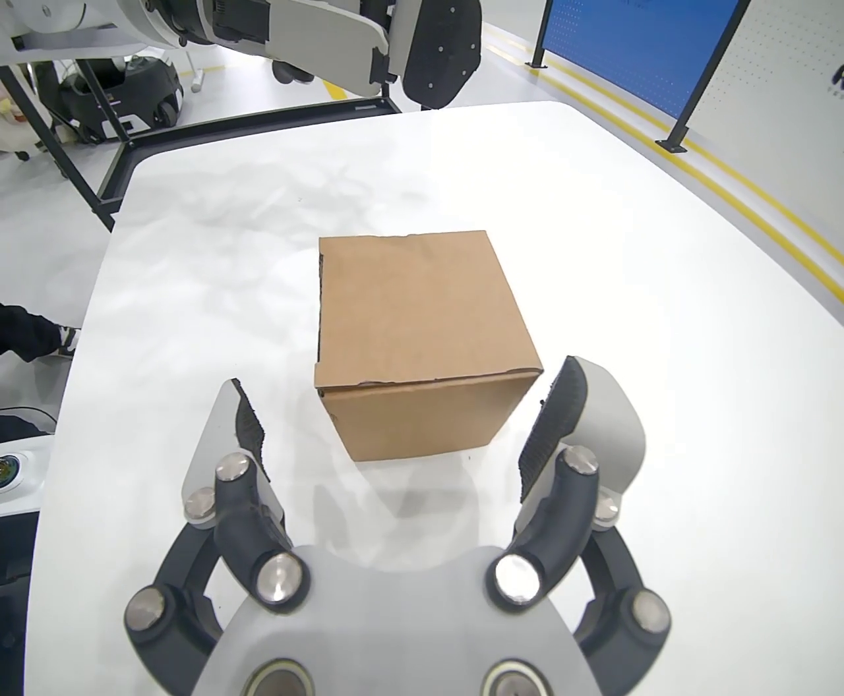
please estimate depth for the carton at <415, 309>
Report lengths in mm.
127 millimetres
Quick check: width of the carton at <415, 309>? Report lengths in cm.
8.0 centimetres
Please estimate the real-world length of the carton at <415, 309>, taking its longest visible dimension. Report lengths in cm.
11.5 centimetres
